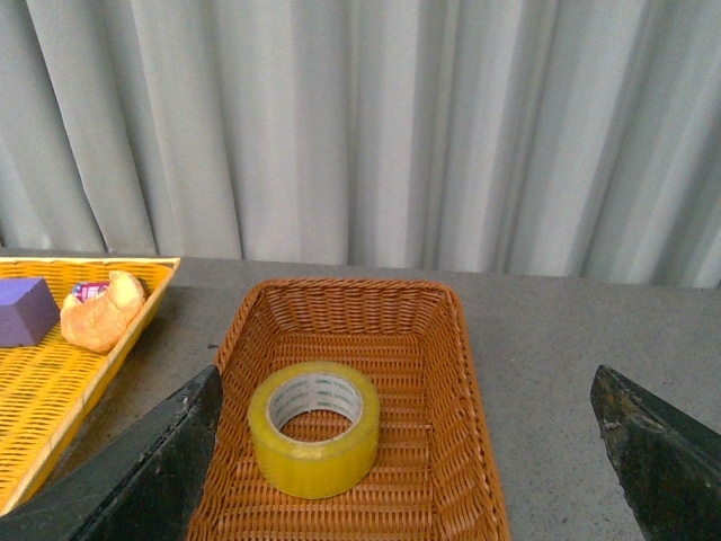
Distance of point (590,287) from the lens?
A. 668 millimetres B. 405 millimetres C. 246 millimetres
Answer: A
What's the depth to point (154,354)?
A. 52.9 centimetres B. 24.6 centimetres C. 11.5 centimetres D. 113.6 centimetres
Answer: A
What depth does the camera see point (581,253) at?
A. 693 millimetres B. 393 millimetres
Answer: A
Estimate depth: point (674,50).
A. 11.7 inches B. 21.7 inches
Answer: B
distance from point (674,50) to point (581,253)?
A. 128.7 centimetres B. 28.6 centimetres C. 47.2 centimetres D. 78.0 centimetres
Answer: B
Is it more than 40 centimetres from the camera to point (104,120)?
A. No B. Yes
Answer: B
